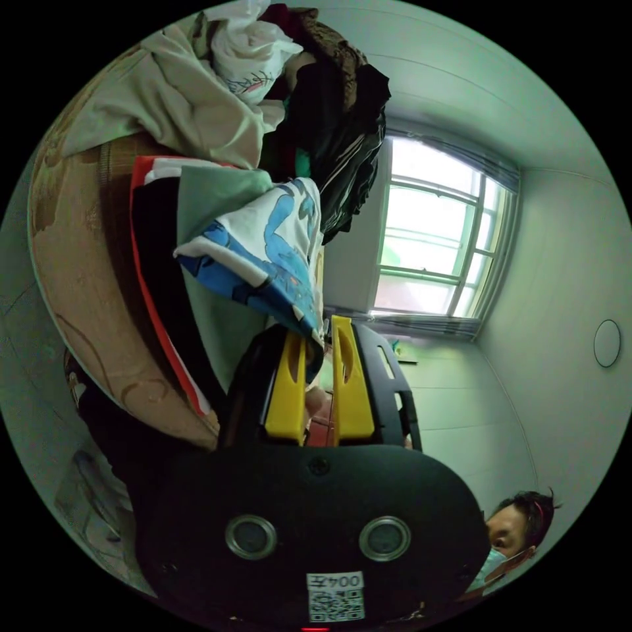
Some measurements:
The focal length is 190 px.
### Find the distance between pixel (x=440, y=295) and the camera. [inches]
112.5

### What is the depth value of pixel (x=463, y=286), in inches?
103.3

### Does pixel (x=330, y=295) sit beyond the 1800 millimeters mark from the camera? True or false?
true

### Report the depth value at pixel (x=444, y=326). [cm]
295.1

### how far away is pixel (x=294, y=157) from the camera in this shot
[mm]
426

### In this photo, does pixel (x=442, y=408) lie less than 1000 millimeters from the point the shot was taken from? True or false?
false

